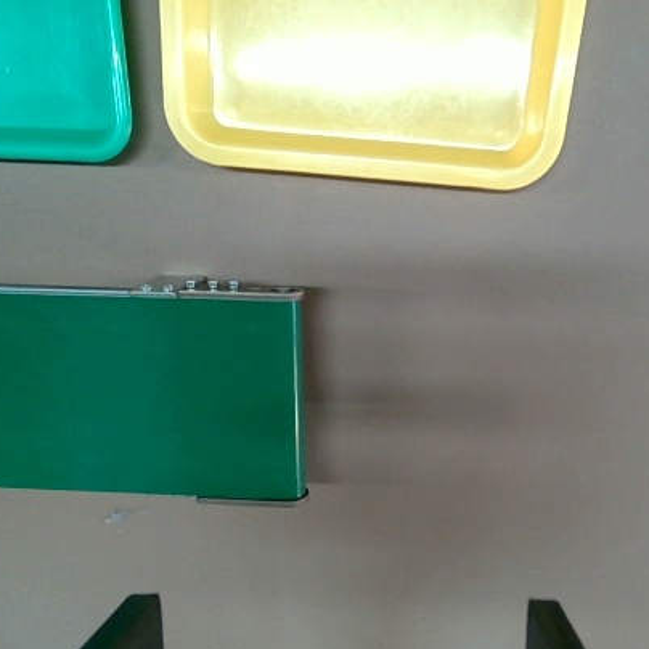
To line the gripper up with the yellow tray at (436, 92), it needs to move 0.044 meters to the right.
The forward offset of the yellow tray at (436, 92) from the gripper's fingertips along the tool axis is 0.288 meters.
